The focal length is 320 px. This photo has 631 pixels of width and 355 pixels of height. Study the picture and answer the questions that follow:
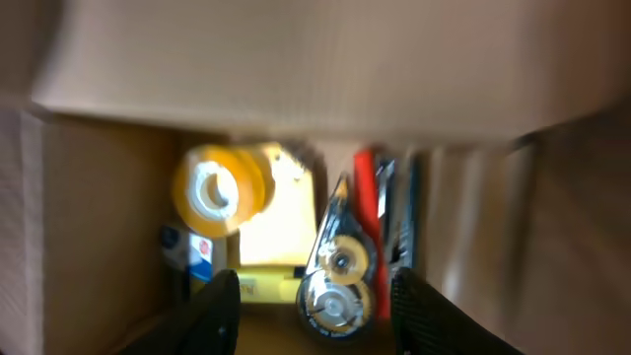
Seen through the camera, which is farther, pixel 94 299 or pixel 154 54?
pixel 94 299

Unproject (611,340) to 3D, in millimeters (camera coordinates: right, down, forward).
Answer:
(186, 102, 198)

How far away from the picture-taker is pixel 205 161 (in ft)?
0.668

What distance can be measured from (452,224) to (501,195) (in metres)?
0.035

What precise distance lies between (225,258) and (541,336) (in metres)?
0.212

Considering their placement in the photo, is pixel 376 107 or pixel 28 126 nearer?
pixel 376 107

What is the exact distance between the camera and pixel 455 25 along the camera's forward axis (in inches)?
4.24

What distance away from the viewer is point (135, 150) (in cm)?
18.7

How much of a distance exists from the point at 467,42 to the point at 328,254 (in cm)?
13.1

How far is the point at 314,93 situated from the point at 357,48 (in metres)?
0.021

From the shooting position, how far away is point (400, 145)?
0.207 metres

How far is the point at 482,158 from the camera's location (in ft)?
0.663

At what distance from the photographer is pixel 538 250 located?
0.658ft

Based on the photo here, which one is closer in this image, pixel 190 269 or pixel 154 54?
pixel 154 54

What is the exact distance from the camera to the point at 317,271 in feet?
0.635

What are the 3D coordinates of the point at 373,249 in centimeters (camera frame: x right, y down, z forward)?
(3.7, 4.5, 19.5)

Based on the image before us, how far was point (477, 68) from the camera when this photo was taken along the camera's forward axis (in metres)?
0.107

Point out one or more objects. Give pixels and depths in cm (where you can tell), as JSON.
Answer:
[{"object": "clear correction-tape dispenser", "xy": [335, 271]}, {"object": "red pen", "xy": [365, 197], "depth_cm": 19.9}, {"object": "yellow tape roll", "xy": [222, 187], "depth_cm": 20.8}, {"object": "open container", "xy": [99, 217], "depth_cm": 17.0}]
